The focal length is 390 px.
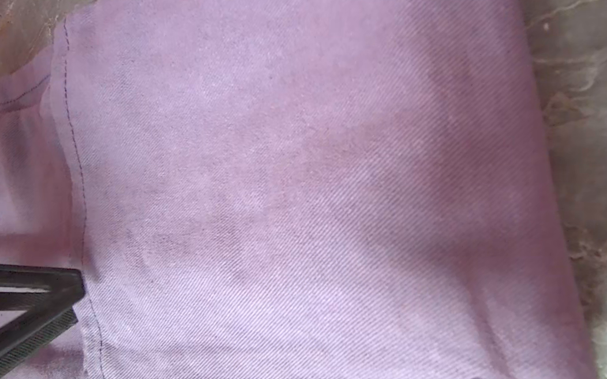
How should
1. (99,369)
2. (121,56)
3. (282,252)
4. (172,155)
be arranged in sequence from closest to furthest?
(282,252) < (172,155) < (121,56) < (99,369)

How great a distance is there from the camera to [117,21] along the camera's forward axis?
23.1 centimetres

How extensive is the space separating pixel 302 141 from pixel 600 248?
110 mm

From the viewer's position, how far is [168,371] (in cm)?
21.7

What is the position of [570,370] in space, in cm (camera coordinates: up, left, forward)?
(-5.5, -8.6, 11.3)

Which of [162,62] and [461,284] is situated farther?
[162,62]

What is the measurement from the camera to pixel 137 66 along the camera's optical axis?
0.22 metres

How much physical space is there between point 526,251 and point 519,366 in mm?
36

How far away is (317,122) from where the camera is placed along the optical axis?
5.73 inches

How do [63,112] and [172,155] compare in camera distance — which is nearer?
[172,155]

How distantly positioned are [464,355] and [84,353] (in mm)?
236

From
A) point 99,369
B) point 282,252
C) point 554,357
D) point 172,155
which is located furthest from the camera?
point 99,369

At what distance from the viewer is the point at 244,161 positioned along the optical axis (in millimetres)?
166

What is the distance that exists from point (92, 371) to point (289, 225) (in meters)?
0.19

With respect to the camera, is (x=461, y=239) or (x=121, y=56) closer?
(x=461, y=239)

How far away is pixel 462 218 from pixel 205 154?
0.370 ft

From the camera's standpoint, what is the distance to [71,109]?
255mm

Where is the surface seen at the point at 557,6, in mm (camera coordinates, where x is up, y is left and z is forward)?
(58, -86, 120)

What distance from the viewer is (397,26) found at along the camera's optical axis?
0.13 metres

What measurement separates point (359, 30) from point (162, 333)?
0.546ft

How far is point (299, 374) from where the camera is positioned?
0.17 m

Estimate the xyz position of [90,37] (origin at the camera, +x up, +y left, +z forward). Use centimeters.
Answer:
(8.2, 12.0, 24.6)

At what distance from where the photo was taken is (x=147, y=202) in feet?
0.67
